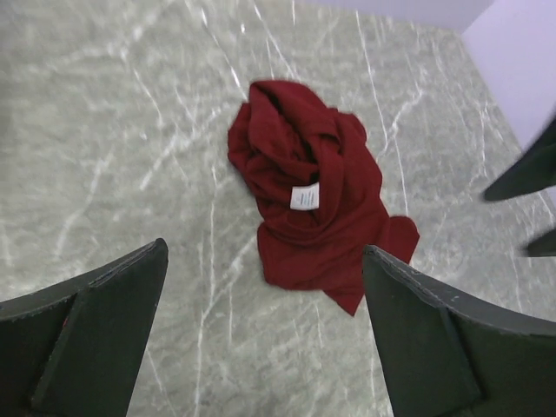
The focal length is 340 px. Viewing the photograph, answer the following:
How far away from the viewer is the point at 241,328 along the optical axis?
1.139ft

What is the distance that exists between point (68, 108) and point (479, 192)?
64.6cm

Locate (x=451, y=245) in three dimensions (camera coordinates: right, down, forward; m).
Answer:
(0.271, 0.054, 0.524)

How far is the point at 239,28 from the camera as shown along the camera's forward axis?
1.689ft

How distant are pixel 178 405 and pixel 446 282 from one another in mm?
390

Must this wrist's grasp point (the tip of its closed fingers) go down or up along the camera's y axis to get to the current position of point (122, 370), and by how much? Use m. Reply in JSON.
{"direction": "down", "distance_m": 0.034}

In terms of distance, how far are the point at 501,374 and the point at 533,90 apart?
0.896 metres

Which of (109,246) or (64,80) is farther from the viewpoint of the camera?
(64,80)

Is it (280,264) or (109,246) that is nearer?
(109,246)

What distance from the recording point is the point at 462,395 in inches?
2.73

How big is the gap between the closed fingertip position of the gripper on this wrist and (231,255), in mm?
230

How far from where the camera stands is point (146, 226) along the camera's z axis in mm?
347

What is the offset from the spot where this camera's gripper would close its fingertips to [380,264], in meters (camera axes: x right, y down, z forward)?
(0.044, 0.002, -0.026)

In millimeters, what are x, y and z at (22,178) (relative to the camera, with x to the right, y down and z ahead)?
(-240, -30, 317)

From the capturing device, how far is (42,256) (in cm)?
30.0

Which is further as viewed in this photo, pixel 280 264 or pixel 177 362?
pixel 280 264

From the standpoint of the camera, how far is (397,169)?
1.770ft

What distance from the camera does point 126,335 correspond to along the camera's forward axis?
0.363ft

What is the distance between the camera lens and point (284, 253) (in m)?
0.376

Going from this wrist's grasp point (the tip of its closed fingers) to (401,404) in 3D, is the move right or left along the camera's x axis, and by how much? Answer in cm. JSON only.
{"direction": "right", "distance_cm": 4.4}

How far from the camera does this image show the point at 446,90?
2.290ft

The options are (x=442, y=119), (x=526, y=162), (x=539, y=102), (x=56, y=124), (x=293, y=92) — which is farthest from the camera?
(x=539, y=102)

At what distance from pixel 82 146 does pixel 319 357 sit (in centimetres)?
33.8

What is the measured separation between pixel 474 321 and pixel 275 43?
1.807 ft

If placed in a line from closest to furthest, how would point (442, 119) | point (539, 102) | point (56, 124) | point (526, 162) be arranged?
1. point (526, 162)
2. point (56, 124)
3. point (442, 119)
4. point (539, 102)

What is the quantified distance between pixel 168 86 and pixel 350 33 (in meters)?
0.387

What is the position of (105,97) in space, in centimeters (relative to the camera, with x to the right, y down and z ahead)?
(-19.4, -12.8, 38.2)
